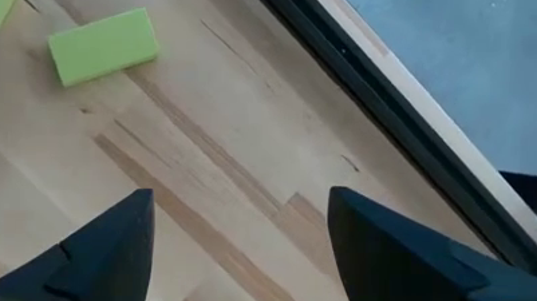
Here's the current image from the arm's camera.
> Suppose you trimmed away the right half of the picture. Would most of the bar remain?
yes
> If the image were rotated by two quarter turns, would the bar sit on the right or left?
right
